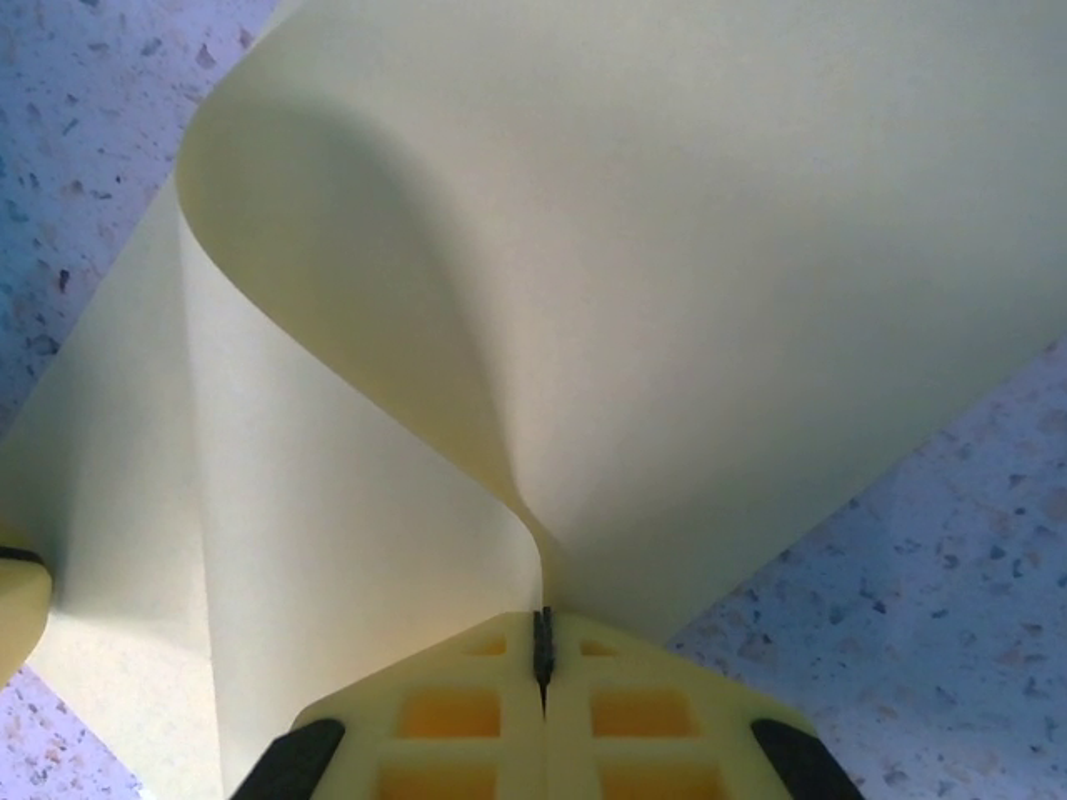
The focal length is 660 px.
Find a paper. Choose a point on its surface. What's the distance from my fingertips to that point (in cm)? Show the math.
Where the fingertips would meet: at (545, 649), depth ≈ 9.3 cm
Paper: at (617, 282), depth ≈ 8.4 cm
Forward = object depth - fingertip depth = 8.4 - 9.3 = -0.9 cm
Right of the fingertips ≈ 0.9 cm
Down from the fingertips ≈ -5.1 cm
Total distance = √(forward² + right² + down²) = √((-0.9)² + 0.9² + (-5.1)²) = 5.3 cm
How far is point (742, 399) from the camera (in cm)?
8.3
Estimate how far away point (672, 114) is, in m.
0.078
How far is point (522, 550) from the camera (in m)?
0.093
